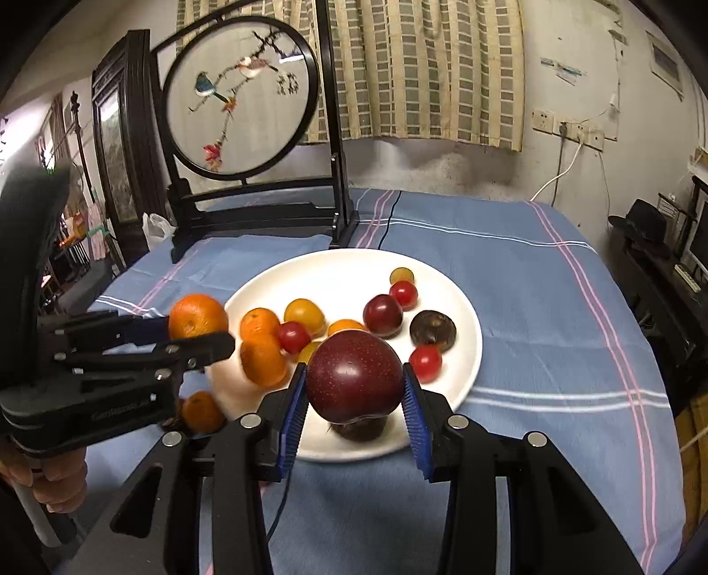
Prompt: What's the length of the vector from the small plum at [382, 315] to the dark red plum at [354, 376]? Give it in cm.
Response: 15 centimeters

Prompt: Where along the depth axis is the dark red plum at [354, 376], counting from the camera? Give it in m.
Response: 0.10 meters

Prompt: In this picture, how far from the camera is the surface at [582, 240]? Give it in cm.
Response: 36 centimeters

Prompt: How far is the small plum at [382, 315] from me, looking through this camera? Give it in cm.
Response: 25 centimeters

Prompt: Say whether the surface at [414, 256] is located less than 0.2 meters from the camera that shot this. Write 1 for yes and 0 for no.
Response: 0

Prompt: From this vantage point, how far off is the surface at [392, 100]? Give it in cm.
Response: 74 centimeters

